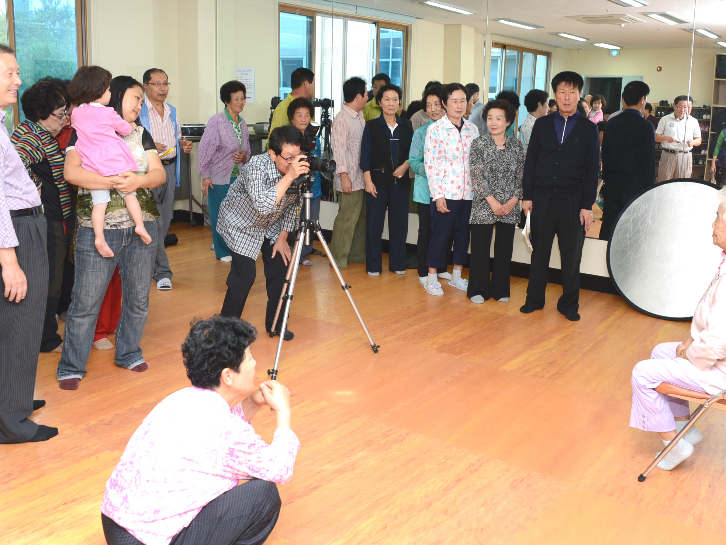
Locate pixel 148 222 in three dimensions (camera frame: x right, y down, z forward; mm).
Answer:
(-1115, -258, 3489)

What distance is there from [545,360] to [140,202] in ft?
7.88

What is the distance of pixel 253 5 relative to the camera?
7.08 meters

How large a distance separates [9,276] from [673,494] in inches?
104

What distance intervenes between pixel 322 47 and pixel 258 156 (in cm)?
369

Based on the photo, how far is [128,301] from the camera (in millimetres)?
3537

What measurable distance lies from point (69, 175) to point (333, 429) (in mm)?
1711

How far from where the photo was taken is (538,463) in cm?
270

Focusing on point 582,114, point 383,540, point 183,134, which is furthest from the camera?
point 183,134

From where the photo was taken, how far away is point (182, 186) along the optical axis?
7.67 metres

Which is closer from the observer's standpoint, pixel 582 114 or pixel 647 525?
pixel 647 525

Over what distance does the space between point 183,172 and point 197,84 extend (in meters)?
1.03

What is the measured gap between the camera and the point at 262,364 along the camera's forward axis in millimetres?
3713

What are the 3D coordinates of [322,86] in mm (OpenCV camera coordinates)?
(-422, -1942, 6981)

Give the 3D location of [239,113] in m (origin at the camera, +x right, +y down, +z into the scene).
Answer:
(-1.15, -1.49, 6.24)

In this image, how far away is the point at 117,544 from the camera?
68.9 inches

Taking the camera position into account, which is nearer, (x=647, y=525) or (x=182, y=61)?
(x=647, y=525)

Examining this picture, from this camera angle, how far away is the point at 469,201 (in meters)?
5.14

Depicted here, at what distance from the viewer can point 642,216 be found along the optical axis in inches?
190

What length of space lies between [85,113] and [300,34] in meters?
4.36

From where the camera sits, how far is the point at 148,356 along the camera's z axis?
382 cm

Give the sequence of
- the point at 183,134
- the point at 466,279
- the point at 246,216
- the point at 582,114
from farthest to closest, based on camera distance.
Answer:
the point at 183,134, the point at 466,279, the point at 582,114, the point at 246,216

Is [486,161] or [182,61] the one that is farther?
[182,61]
